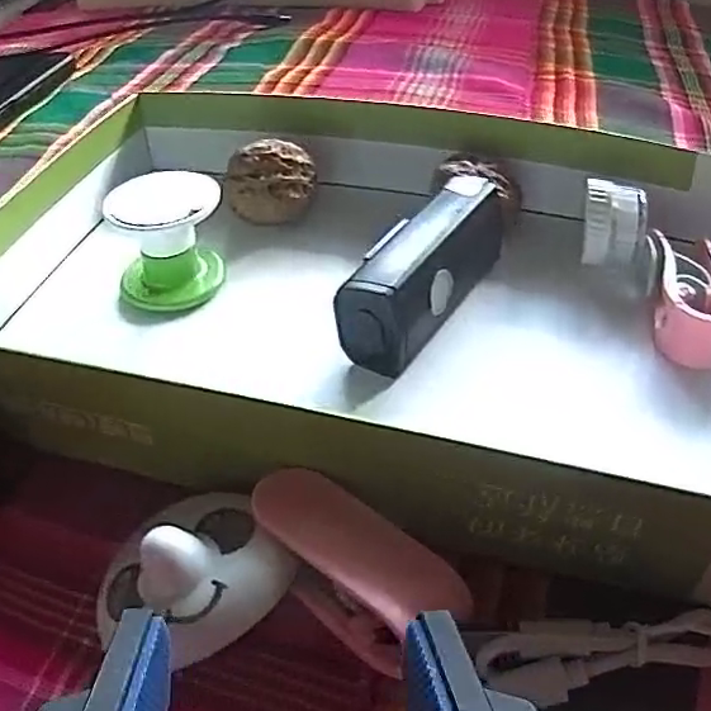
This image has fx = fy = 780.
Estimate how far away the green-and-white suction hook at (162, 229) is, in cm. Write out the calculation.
True size ≈ 4.3 cm
Opposite edges: (160, 171), (167, 312)
Size in the image = √((167 − 160)² + (312 − 171)²) = 141 px
Depth = focal length × true size / size in the image = 780 × 4.3 / 141 = 23.8 cm
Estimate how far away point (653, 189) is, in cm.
22.6
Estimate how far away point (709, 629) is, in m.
0.13
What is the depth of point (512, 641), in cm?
13.5
